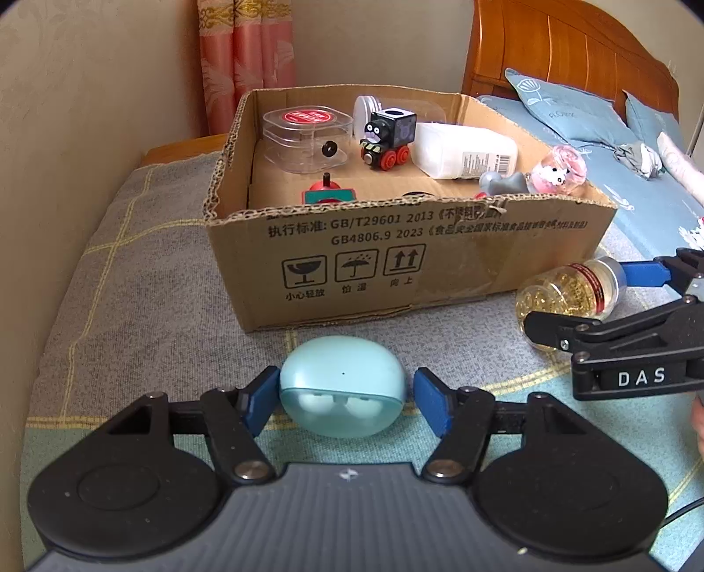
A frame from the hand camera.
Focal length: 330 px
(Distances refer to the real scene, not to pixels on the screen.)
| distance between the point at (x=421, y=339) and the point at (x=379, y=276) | 4.8 cm |
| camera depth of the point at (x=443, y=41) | 101.5 cm |
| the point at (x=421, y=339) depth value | 18.4 cm |
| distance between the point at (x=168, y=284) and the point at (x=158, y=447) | 16.2 cm |
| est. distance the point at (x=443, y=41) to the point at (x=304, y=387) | 146.3 cm |
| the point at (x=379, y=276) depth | 16.4 cm |
